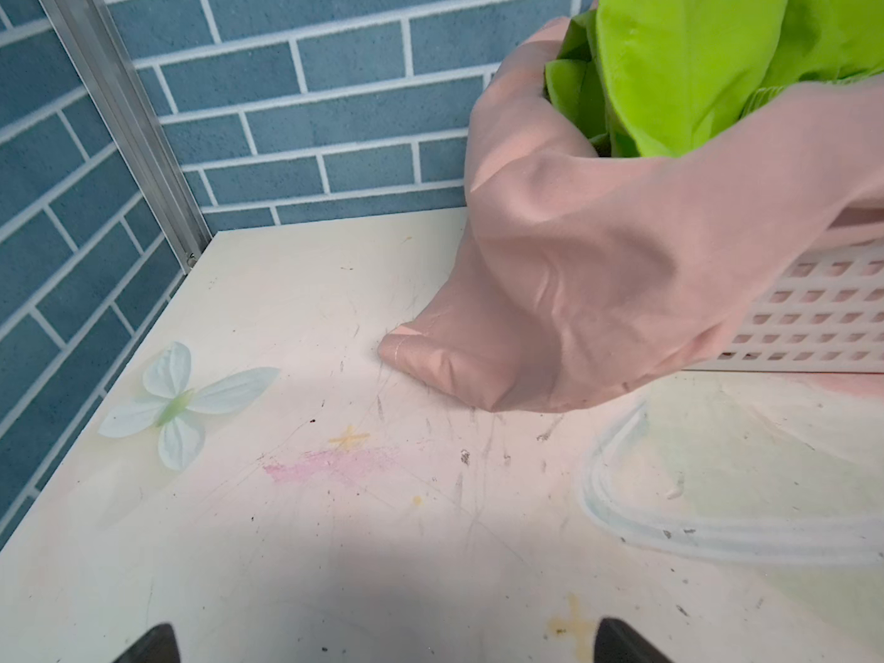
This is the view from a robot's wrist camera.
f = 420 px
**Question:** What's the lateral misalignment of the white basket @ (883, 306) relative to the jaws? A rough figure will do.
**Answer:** right 0.21 meters

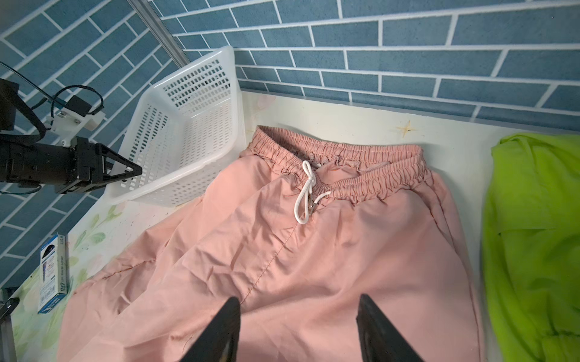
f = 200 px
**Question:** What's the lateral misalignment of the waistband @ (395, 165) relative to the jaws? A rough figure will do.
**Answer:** right 0.14 meters

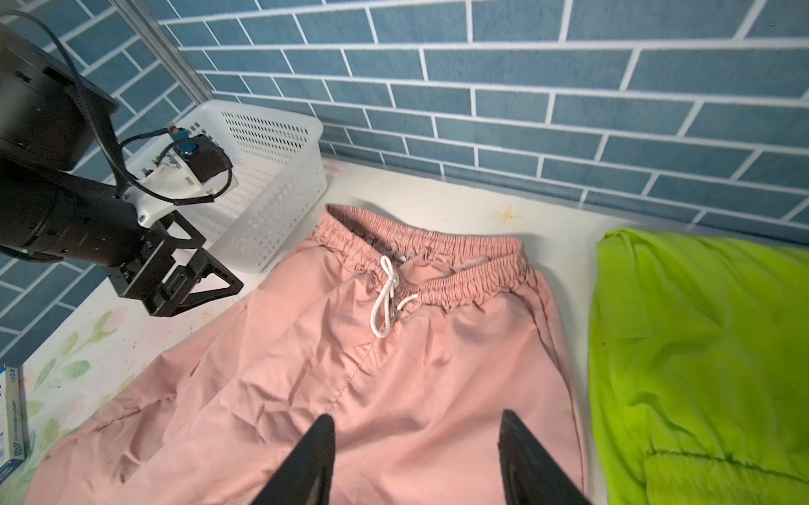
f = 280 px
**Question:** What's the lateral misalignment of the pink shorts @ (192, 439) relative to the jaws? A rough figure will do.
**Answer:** left 0.23 meters

